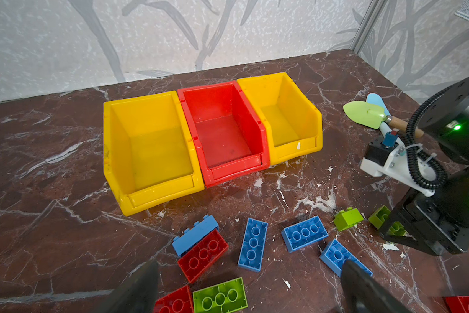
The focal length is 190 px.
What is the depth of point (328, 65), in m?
0.616
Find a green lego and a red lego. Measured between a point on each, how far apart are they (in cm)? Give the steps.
Green lego: pixel (220, 299), depth ≈ 23.6 cm
Red lego: pixel (203, 255), depth ≈ 26.5 cm
Offset across the image ≈ 4.9 cm
Depth offset = 26.5 − 23.6 = 2.9 cm
Straight-line distance = √(offset across the image² + depth offset²) = √(4.9² + 2.9²) = 5.7 cm
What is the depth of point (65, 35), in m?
0.390
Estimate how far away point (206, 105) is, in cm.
39.3
